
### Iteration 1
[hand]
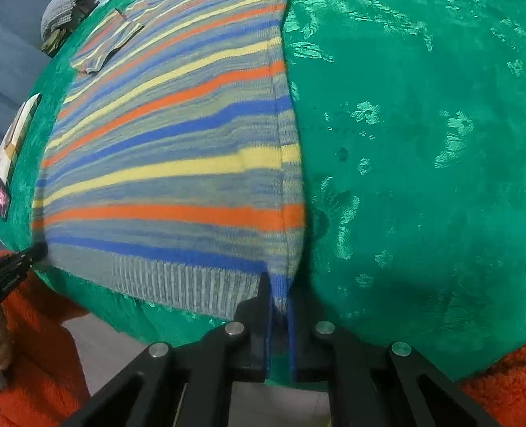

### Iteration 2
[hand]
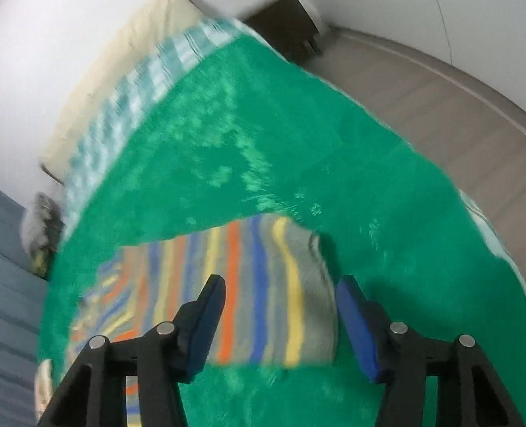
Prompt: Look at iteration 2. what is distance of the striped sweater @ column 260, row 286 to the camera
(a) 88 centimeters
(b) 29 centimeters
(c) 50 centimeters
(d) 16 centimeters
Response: d

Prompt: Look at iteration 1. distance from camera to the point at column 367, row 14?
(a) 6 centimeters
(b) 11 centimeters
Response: b

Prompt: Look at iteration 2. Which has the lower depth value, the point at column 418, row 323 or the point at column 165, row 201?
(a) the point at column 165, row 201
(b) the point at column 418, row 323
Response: b

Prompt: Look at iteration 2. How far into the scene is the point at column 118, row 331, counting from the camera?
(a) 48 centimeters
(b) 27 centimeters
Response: b

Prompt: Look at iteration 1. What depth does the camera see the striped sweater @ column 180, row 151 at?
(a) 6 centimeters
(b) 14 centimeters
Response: b

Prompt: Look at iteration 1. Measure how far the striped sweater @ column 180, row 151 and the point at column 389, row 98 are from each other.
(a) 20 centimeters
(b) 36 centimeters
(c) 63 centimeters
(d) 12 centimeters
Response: d

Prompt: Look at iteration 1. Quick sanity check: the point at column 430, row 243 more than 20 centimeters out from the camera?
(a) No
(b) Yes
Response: a

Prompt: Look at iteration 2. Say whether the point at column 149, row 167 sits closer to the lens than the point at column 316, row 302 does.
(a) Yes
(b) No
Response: b

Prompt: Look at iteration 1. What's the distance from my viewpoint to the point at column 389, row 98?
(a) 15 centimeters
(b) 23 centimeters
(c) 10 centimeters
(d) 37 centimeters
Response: c

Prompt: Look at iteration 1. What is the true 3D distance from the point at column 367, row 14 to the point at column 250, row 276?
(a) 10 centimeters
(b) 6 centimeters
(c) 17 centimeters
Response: c

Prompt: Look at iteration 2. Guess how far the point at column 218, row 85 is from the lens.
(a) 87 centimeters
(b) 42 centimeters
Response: b

